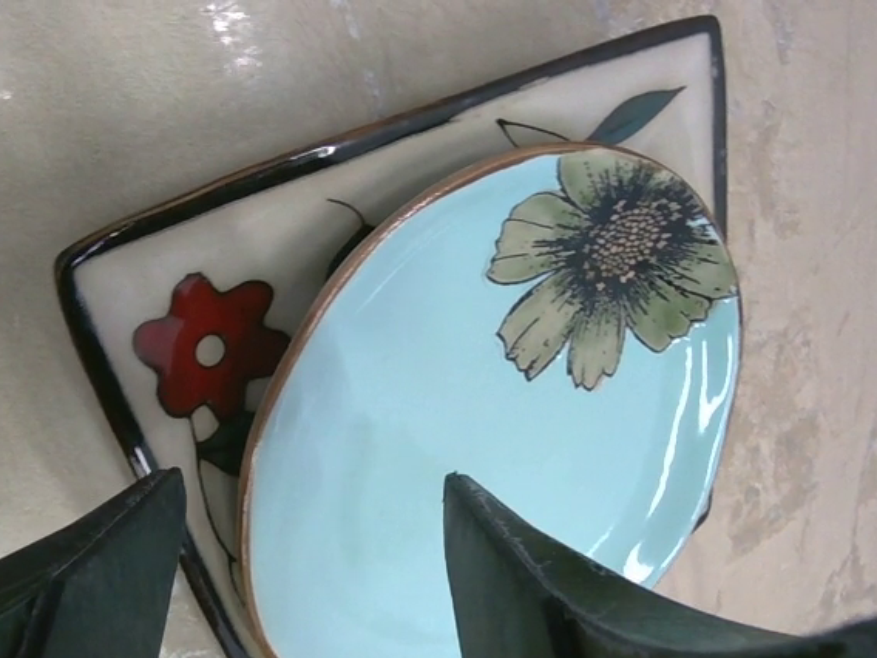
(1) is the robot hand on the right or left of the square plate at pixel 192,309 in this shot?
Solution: Right
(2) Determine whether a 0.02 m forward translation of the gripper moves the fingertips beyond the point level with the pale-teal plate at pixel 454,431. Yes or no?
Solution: No
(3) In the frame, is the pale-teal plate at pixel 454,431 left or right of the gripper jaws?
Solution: Right
